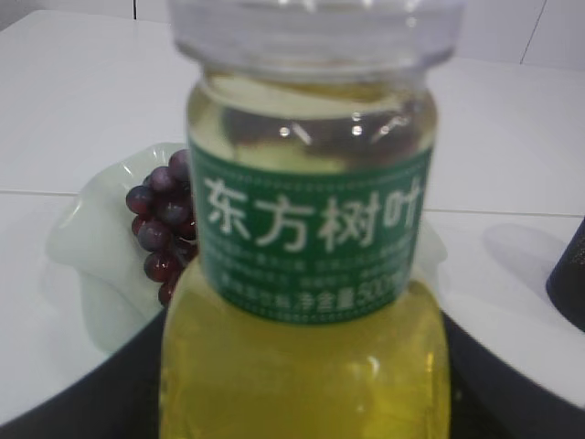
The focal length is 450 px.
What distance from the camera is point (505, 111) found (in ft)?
2.260

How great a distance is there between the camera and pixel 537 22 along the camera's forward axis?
933 mm

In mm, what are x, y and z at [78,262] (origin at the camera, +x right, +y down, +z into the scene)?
(-124, 34, 262)

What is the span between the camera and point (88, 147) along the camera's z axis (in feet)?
1.356

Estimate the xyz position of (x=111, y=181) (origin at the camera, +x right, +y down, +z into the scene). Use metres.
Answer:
(-0.113, -0.014, 0.283)

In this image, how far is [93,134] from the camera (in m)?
0.436

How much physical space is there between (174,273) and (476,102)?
598 millimetres

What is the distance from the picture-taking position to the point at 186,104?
1.683 ft

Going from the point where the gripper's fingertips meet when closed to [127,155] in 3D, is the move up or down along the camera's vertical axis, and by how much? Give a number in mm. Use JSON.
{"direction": "up", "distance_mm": 77}

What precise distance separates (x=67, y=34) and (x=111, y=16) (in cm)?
13.7

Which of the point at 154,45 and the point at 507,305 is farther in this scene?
the point at 154,45

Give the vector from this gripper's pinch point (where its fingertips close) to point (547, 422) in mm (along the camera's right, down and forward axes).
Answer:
(34, -1, -56)

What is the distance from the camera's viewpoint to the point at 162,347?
0.292 feet

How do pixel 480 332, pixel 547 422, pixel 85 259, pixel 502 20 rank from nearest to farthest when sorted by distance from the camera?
pixel 547 422
pixel 85 259
pixel 480 332
pixel 502 20

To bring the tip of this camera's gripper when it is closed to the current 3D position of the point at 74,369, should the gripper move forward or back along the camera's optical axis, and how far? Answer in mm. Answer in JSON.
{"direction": "forward", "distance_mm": 106}

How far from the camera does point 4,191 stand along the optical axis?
0.341m

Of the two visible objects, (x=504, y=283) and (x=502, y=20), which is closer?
(x=504, y=283)

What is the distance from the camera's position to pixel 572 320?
311mm

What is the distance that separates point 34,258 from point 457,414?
28.4 cm

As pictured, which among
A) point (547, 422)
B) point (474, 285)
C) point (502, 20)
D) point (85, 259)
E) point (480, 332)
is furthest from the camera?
point (502, 20)

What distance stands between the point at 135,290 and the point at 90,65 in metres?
0.429

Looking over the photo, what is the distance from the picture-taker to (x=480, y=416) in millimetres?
69

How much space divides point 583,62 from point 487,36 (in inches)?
9.81

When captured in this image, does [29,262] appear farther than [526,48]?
No

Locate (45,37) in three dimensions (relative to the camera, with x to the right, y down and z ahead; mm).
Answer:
(-360, -244, 660)

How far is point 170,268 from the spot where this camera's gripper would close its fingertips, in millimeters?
165

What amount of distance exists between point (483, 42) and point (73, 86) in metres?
0.795
